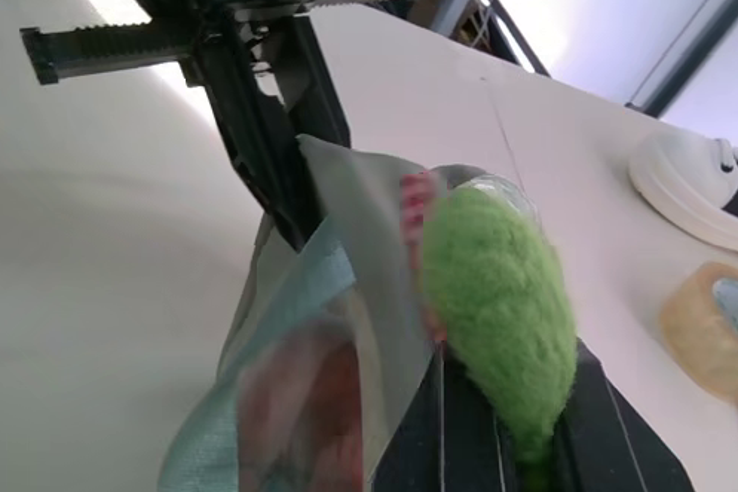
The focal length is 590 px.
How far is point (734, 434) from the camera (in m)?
0.408
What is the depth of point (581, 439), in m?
0.063
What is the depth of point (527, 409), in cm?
6.5
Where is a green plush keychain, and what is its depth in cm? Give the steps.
Position in the image: (501, 308)
Endpoints: (469, 375), (575, 331)
Apparent size = √((575 − 469)² + (375 − 331)²) = 115 px
Actual size ≈ 1.3 cm
Distance from the camera = focal length × actual size / apparent size = 590 × 1.3 / 115 = 6.7 cm
